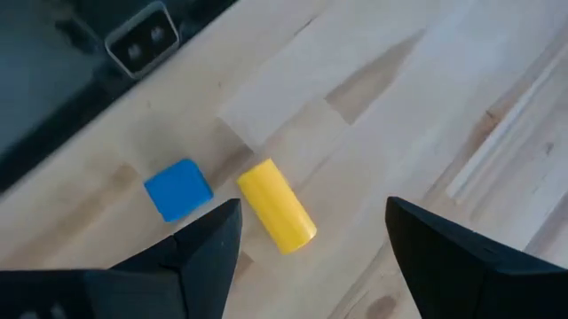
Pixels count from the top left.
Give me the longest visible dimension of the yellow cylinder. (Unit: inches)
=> My estimate is 2.4 inches.
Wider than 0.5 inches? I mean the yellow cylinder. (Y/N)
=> Y
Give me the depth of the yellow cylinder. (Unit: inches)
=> 7.4 inches, roughly.
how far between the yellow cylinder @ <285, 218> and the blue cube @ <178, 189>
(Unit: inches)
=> About 2.7 inches, straight-line.
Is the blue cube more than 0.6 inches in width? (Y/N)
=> Y
